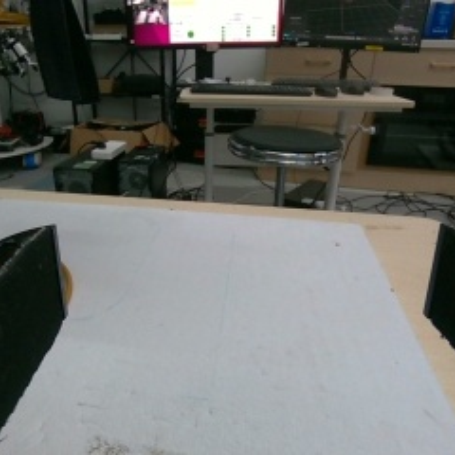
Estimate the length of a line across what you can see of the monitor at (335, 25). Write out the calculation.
Real size: about 52.2 cm
Edges: (283, 25), (423, 25)
Size in the image = 423 - 283 = 140 px
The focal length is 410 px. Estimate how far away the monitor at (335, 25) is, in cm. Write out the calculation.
Distance from the camera = focal length * real size / size in the image = 410 * 52.2 / 140 = 152.9 cm
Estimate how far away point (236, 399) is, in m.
0.211
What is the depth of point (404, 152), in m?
2.419
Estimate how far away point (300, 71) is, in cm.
235.4
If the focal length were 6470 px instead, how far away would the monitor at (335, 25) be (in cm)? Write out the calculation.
Distance from the camera = focal length * real size / size in the image = 6470 * 52.2 / 140 = 2412.4 cm
